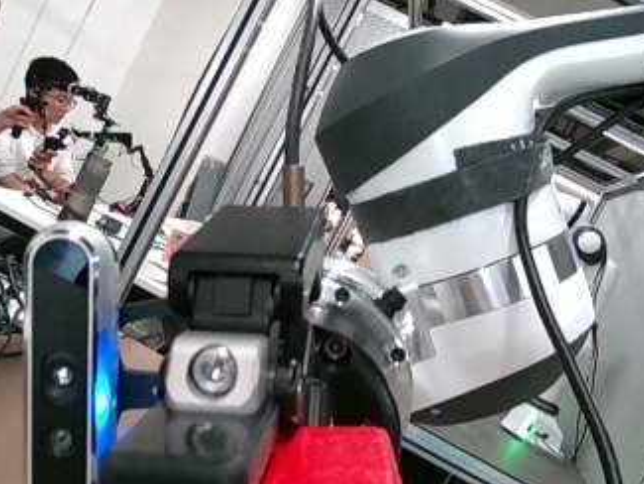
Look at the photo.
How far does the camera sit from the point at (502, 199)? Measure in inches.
about 14.5 inches

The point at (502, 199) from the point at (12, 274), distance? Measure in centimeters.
about 103.3 centimeters

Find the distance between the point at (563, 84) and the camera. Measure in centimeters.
about 39.2 centimeters

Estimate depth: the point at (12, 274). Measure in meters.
about 1.220 meters

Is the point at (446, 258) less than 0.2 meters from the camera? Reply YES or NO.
NO

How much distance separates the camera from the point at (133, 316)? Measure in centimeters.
about 19.4 centimeters

